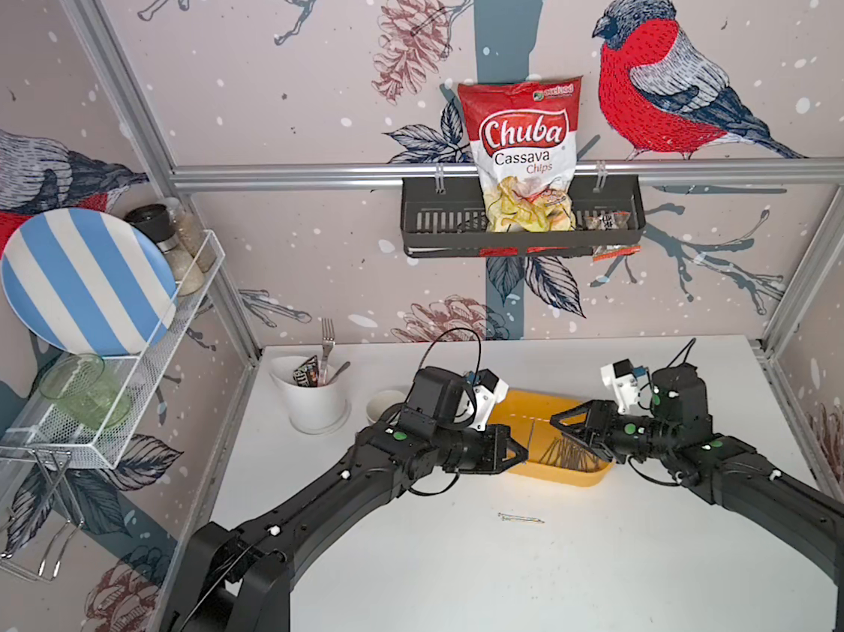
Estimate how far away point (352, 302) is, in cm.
120.2
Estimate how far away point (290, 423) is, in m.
1.091
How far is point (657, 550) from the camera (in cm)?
92.7
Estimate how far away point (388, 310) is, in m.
1.224
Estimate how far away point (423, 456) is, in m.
0.632
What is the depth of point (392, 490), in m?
0.601
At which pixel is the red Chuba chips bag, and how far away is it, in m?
(530, 186), 0.869 m
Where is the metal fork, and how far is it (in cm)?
(325, 326), 107.3 cm
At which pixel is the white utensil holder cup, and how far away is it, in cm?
(313, 407), 102.1 cm
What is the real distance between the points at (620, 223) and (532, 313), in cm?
34.9
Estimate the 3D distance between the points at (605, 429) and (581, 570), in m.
0.293
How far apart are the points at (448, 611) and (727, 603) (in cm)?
45.0
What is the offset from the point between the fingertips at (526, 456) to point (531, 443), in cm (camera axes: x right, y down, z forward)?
1.0, -1.9, 1.9
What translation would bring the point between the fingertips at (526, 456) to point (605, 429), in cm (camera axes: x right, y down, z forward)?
10.2, -4.6, -7.5
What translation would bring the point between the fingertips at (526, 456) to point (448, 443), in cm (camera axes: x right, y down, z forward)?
-11.0, -3.1, -11.3
